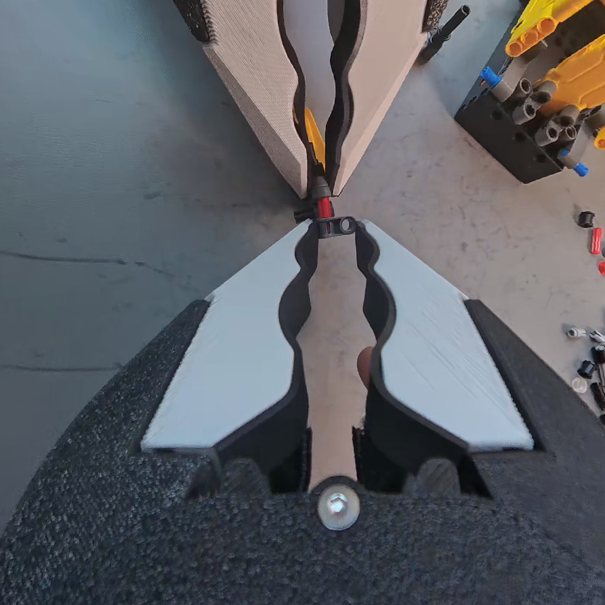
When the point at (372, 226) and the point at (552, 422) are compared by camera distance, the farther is the point at (372, 226).
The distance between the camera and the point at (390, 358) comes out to 79 millimeters.
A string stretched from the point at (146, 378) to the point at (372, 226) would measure 79 millimeters.
